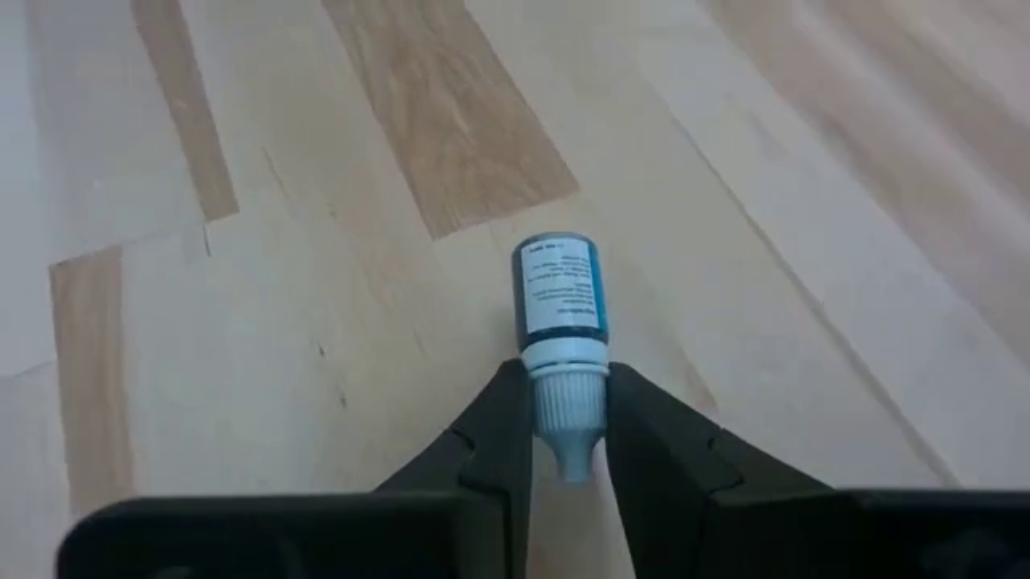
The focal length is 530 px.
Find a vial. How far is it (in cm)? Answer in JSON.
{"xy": [556, 271], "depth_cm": 10.4}
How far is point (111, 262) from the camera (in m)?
0.127
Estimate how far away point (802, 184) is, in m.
0.163
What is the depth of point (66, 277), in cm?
12.4
